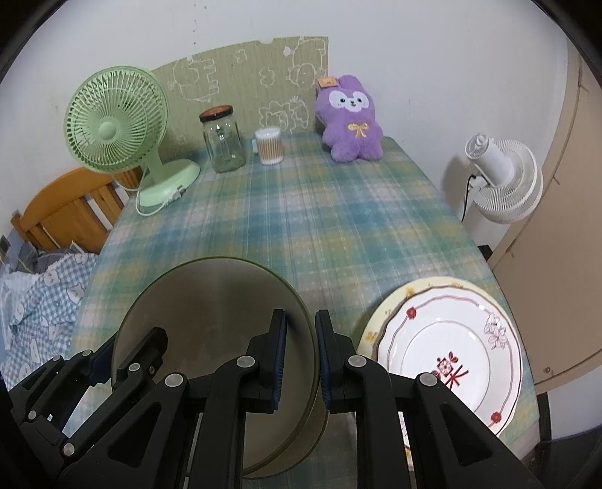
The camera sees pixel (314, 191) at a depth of 0.40 m.
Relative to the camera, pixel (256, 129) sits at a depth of 0.52 m.
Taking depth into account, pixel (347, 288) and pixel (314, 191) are 0.20 m apart.
